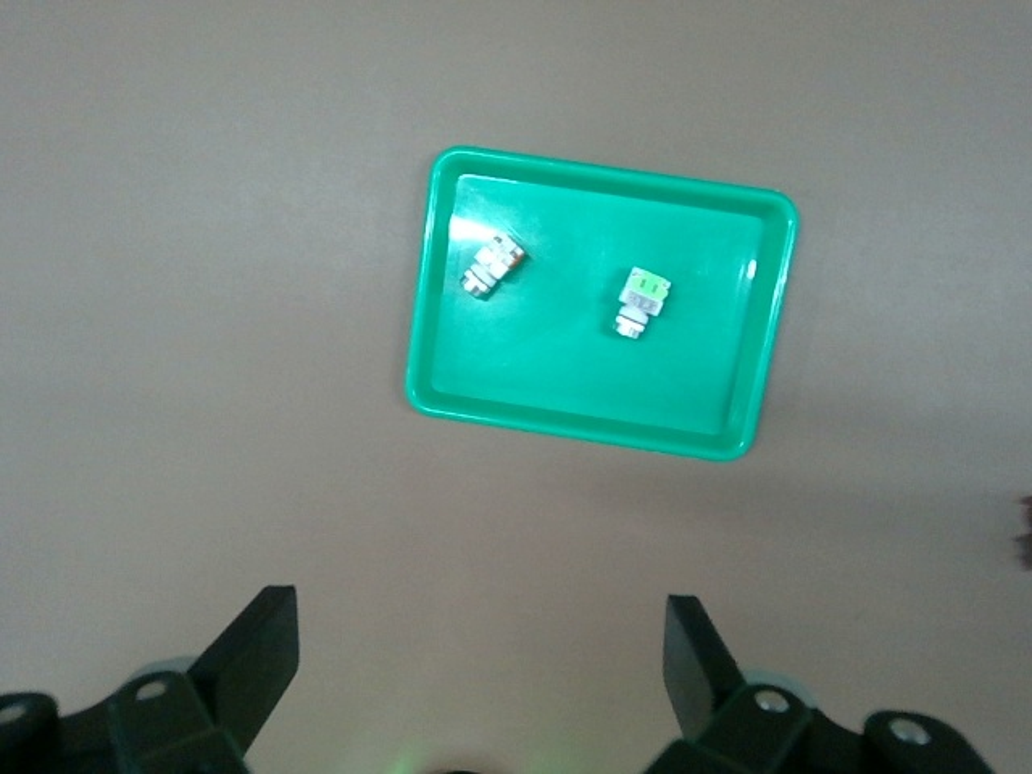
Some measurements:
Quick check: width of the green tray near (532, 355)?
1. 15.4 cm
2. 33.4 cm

2.

